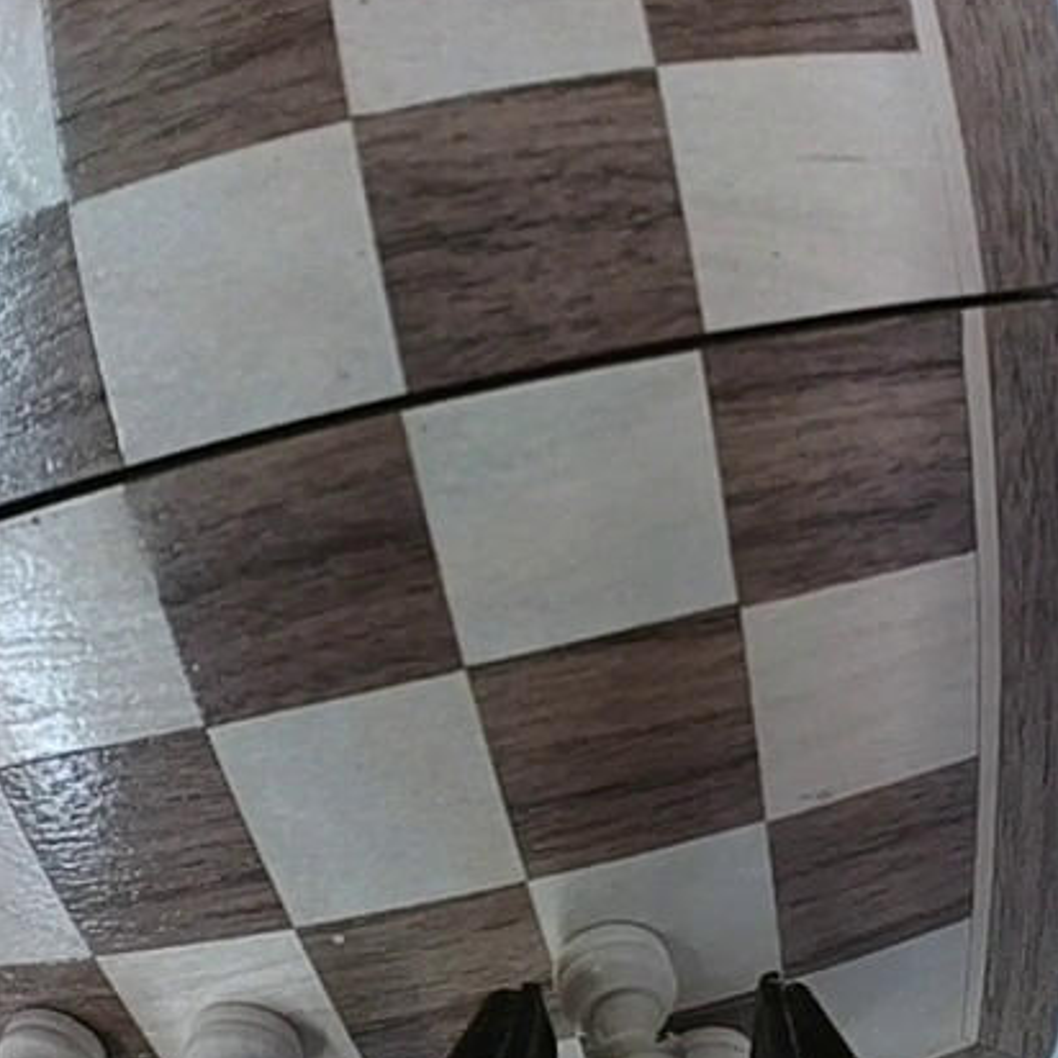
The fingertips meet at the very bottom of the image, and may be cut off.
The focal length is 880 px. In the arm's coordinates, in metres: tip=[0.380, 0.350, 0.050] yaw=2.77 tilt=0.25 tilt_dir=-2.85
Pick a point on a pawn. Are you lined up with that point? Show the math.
Pawn: at (240, 1056)
Going straight down, the gripper lands at: (646, 1021)
Gap right in the image ~ -0.052 m
Gap up in the image ~ -0.009 m
Image right, in the arm's axes = (cos(yaw), sin(yaw)) = (cos(2.77), sin(2.77)) = (-0.932, 0.363)
Image up, in the arm's axes = (-sin(yaw), cos(yaw)) = (-0.363, -0.932)
Move = gap right * image right + gap up * image up = -0.052 * (-0.932, 0.363) + (-0.009) * (-0.363, -0.932) = (0.052, -0.010) m
Goal = tip + move = (0.380, 0.350) + (0.052, -0.010) = (0.432, 0.340) m
Length of the move = sqrt(0.052**2 + (-0.010)**2) = 0.053 m
Lined up (within 0.02 m)? 0.053 >= 0.02, so no
